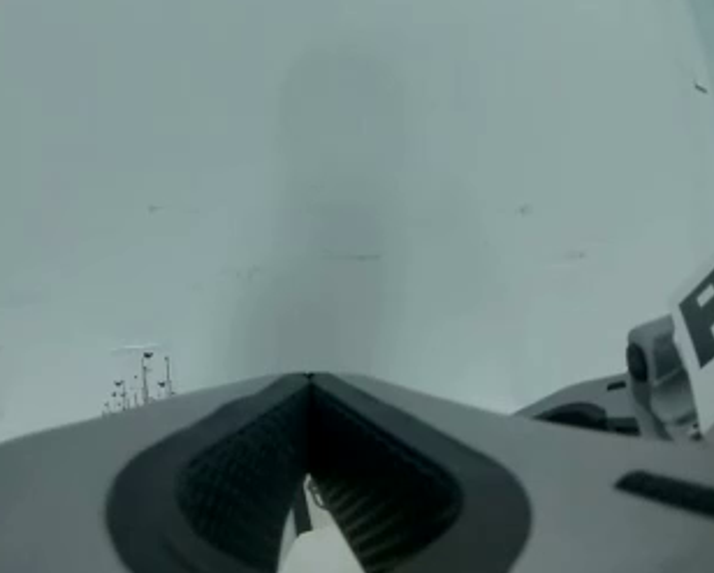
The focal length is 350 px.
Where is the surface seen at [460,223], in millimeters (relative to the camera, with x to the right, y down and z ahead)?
(151, -87, 501)

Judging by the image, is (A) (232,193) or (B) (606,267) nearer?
(A) (232,193)

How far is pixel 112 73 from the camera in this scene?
34.0cm

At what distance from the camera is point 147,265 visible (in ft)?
1.30

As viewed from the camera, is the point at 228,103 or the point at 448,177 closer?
the point at 228,103

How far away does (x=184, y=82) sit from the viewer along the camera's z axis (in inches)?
14.60

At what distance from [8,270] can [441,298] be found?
61.0cm

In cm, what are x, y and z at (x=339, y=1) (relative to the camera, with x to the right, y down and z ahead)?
(-1.3, -41.4, 40.5)

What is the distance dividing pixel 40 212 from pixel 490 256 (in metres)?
0.64

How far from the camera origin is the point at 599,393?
0.575ft

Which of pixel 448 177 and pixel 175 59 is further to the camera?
pixel 448 177

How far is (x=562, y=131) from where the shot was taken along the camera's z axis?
0.53m

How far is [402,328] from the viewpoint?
0.50m

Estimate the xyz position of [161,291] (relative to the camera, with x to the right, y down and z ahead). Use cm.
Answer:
(-24.7, 1.4, 40.7)

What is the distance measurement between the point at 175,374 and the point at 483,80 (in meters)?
0.62

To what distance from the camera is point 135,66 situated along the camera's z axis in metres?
0.35

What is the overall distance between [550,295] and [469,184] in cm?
23.6

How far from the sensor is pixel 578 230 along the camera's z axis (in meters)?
0.56

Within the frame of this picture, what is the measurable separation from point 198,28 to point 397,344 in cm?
52.5

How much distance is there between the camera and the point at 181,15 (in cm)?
35.0

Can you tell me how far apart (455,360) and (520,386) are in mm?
141
